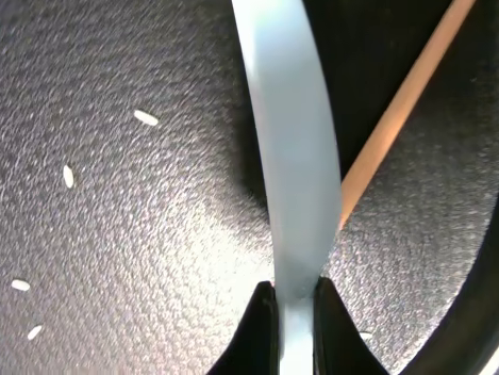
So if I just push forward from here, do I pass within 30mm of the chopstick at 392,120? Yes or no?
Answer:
No
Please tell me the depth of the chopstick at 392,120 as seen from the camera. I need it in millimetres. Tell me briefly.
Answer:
Approximately 106mm.
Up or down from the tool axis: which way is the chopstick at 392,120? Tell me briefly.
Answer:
You'd move up.
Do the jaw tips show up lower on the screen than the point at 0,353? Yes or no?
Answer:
No.
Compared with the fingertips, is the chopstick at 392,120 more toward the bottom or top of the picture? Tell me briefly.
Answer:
The chopstick at 392,120 is closer to the top edge than the fingertips.
